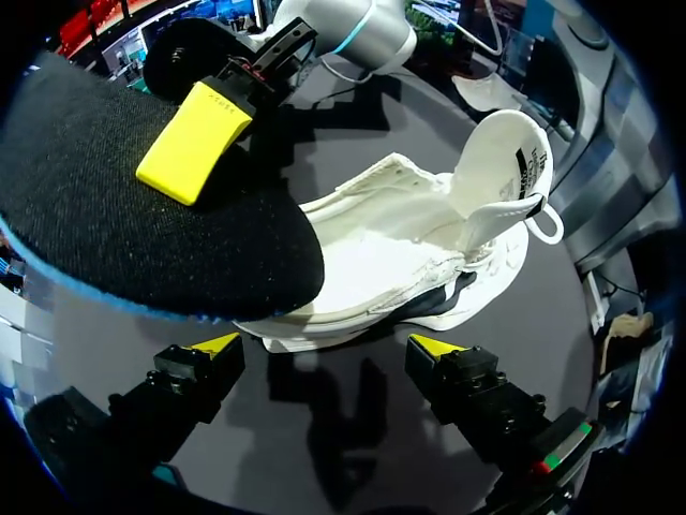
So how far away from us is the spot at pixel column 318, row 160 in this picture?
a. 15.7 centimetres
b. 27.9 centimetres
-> b
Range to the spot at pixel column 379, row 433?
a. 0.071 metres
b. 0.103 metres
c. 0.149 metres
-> c
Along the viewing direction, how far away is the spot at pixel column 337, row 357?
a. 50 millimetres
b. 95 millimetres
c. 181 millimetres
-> c
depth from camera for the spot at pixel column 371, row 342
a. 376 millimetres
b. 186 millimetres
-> b
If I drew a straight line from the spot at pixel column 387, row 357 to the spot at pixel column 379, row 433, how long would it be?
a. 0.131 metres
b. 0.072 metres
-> b
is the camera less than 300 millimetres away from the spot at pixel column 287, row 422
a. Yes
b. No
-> a
